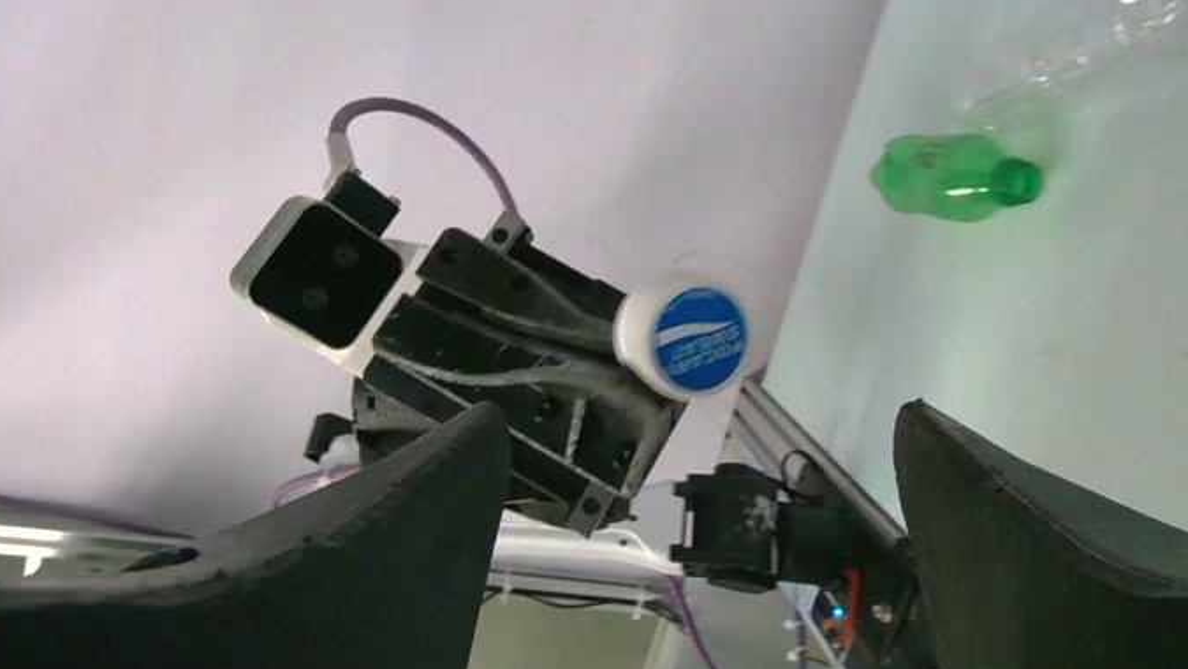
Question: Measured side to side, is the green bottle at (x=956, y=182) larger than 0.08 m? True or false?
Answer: False

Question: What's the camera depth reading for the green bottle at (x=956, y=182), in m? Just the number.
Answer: 0.511

